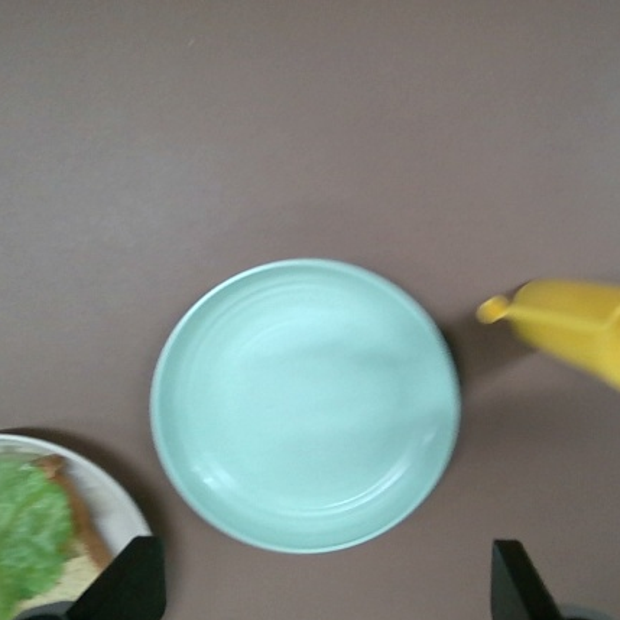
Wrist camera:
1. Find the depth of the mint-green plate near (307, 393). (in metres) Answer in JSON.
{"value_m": 0.386}
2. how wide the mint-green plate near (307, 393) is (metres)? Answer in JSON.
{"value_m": 0.200}
